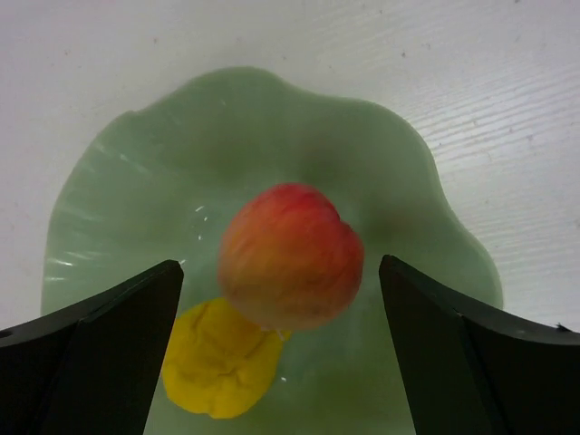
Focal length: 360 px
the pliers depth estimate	no pliers in this image
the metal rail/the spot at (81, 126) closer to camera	not in the image
yellow fruit visible	yes
peach pixel	(290, 258)
